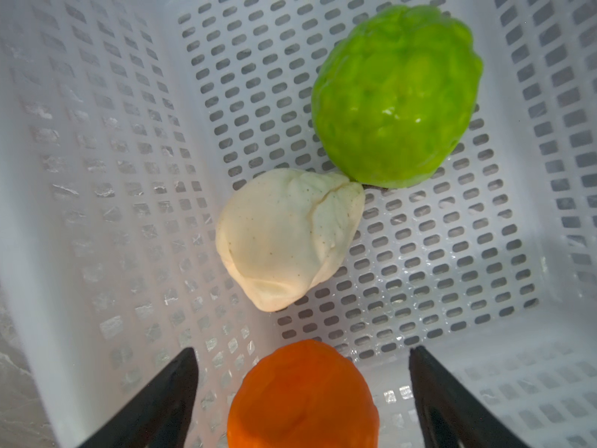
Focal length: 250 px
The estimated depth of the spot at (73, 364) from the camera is 9cm.
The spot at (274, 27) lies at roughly 16cm from the camera.
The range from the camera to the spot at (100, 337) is 9cm.
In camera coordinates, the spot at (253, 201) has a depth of 11cm.
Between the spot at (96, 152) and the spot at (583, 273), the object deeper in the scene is the spot at (583, 273).
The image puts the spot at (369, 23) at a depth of 10cm.
